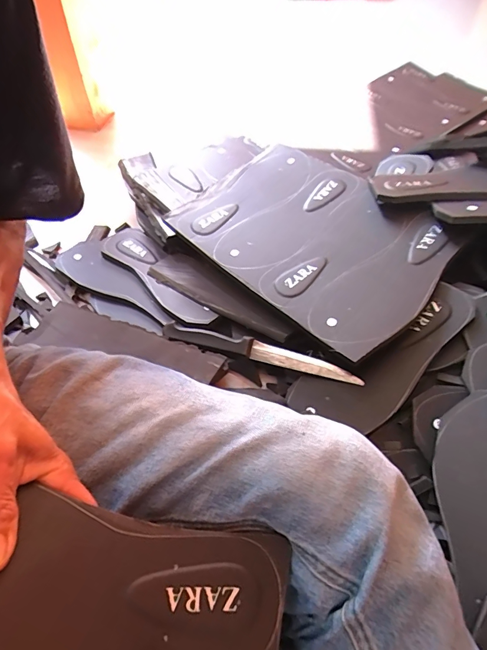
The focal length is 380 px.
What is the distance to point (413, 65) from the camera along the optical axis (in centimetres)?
85.4

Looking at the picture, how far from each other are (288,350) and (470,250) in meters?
0.25

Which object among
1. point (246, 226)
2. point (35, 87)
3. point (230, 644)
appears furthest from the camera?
point (246, 226)

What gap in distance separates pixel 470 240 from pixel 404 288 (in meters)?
0.10

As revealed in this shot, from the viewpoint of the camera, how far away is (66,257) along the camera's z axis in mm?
611

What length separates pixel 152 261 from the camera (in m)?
0.60

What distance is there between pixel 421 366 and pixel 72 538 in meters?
0.38

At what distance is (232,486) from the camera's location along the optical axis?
0.833ft

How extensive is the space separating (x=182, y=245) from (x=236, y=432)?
0.41 m

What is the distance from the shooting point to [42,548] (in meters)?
0.22

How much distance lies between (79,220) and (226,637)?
95.3cm

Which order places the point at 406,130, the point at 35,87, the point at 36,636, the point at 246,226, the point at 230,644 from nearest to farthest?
the point at 36,636 → the point at 230,644 → the point at 35,87 → the point at 246,226 → the point at 406,130

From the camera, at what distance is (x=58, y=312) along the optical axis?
0.54 m

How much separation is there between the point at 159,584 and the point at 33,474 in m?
0.10

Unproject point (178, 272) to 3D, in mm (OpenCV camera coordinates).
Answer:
(-97, -78, 573)

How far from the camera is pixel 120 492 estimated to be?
0.27m

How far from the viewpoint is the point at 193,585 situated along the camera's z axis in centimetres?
23.4

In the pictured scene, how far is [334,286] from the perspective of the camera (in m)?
0.47

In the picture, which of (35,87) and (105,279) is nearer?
(35,87)

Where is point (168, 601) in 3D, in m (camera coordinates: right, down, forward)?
(-0.045, 0.164, 0.227)

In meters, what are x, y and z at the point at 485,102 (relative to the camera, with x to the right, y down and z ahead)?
(0.476, -0.438, 0.754)

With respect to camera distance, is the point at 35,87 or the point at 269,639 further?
the point at 35,87

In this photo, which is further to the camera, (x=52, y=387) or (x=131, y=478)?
(x=52, y=387)
